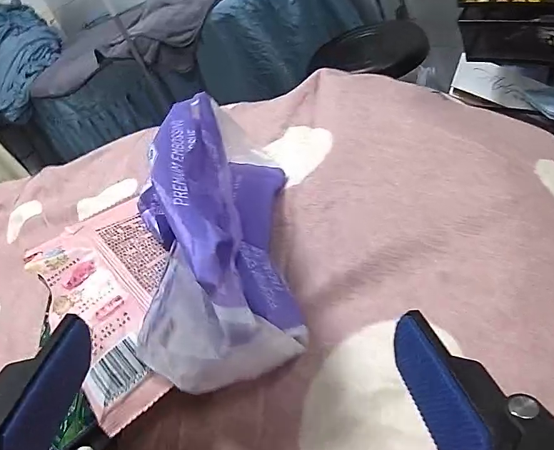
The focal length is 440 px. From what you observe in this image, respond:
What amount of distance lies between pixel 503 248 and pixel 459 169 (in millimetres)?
60

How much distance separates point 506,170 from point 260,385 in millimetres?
175

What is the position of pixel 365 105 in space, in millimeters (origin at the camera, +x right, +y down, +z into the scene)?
(62, -82, 295)

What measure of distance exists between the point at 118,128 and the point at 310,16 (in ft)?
2.212

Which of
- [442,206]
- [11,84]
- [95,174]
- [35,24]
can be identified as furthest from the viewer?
[35,24]

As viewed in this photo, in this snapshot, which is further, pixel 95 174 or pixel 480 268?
pixel 95 174

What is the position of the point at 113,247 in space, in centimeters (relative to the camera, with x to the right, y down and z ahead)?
(-9.0, 1.3, 23.1)

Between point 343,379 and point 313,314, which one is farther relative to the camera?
point 313,314

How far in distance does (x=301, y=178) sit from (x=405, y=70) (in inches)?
31.66

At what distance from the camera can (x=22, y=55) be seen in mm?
1659

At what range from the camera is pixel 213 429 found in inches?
8.06

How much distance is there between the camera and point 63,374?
96mm

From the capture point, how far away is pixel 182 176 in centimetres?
16.6

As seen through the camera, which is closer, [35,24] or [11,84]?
[11,84]

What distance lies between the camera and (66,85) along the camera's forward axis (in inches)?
52.80

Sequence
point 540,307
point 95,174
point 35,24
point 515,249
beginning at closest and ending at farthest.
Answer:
point 540,307
point 515,249
point 95,174
point 35,24

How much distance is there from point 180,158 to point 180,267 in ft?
0.149

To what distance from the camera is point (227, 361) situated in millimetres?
152

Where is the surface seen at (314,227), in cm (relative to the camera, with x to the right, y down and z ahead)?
(2.0, 0.2, 23.1)

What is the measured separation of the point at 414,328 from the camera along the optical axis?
0.106 metres

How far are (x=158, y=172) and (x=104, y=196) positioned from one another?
0.834 feet

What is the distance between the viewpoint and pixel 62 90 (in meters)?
1.367

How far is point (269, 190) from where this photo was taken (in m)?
0.249
